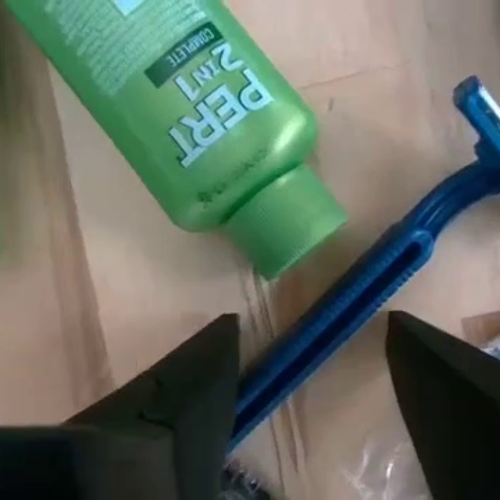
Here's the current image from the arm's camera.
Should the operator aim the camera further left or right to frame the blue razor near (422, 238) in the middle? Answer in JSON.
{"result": "right"}
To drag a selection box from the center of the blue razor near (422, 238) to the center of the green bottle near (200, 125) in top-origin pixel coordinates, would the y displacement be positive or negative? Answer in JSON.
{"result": "negative"}
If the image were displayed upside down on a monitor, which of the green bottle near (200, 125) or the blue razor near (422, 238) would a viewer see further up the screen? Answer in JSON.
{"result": "the blue razor"}
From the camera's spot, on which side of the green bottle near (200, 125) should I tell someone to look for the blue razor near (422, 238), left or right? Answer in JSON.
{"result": "right"}
